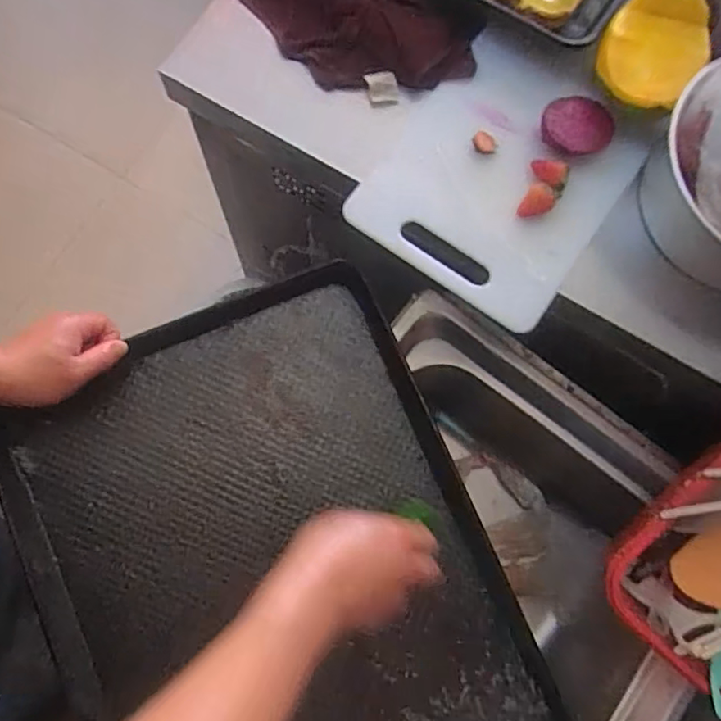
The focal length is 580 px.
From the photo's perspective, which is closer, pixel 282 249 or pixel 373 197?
pixel 373 197

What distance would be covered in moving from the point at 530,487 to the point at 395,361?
0.299m

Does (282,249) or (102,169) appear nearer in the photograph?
(282,249)

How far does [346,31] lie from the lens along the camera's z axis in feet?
1.926

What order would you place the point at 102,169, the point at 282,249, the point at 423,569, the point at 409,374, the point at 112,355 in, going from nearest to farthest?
the point at 423,569, the point at 112,355, the point at 409,374, the point at 282,249, the point at 102,169

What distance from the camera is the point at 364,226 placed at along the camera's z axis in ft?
1.810

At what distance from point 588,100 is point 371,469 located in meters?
0.413

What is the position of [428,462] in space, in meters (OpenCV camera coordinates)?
(0.068, 0.104, 0.585)

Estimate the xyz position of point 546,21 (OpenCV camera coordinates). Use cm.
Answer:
(18.1, -32.9, 58.7)

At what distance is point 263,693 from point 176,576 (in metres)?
0.229

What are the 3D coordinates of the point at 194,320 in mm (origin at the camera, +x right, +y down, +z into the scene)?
(-169, -40, 582)

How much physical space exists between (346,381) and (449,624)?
261 mm

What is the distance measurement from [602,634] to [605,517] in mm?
154

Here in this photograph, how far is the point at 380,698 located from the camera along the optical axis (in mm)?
527

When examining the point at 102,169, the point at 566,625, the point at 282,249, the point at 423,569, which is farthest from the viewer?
the point at 102,169

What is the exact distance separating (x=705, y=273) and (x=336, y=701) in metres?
0.531

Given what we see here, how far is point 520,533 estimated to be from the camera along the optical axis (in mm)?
740

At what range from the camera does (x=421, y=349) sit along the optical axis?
64.5cm

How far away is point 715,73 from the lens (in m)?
0.503

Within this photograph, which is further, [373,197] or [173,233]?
[173,233]

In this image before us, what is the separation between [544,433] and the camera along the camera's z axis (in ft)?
2.140

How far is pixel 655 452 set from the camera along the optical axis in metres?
0.619

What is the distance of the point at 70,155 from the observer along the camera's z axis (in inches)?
61.61
